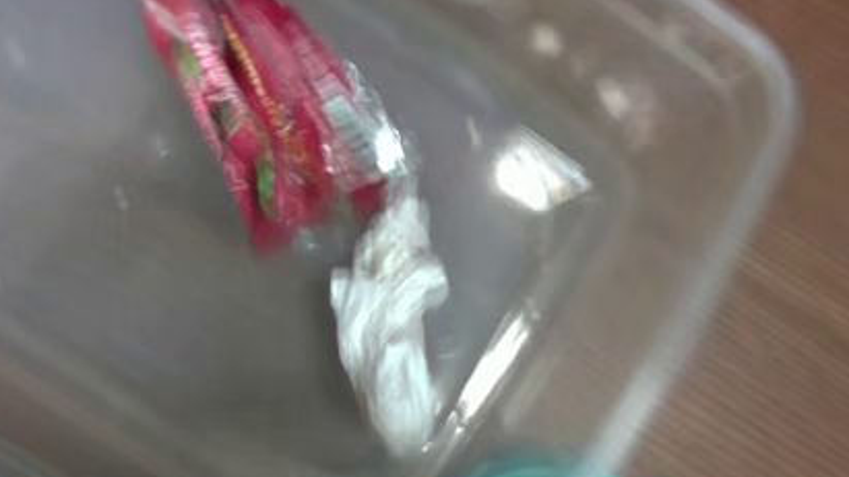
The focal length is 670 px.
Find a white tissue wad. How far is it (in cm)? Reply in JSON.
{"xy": [391, 288], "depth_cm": 24.1}
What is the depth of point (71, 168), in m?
0.241
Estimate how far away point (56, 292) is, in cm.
24.0
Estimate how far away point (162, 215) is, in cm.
24.4
